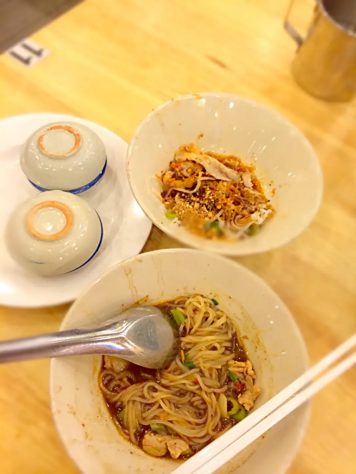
Query: which one is more distant the bowl of dry noodles at pixel (224, 173) or the spot at pixel (124, 61)
[A] the bowl of dry noodles at pixel (224, 173)
[B] the spot at pixel (124, 61)
Result: [B] the spot at pixel (124, 61)
Query: please estimate depth for the small overturned bowl at pixel (53, 233)
[A] 238 mm
[B] 156 mm
[C] 363 mm
[D] 553 mm
Result: [C] 363 mm
Query: Is the camera more than 100 mm away from the spot at pixel (173, 268)?
[A] Yes
[B] No
Result: [A] Yes
Query: Let me know whether the spot at pixel (75, 389) is farther from the camera than 200 mm.
[A] Yes
[B] No
Result: [A] Yes
Query: what depth is the spot at pixel (305, 402) at
[A] 296 mm
[B] 153 mm
Result: [A] 296 mm
Query: Estimate how far the small overturned bowl at pixel (53, 233) lies from the bowl of dry noodles at pixel (224, 173) in the physical scene.
[A] 230 mm
[B] 76 mm
[C] 159 mm
[D] 110 mm
Result: [C] 159 mm
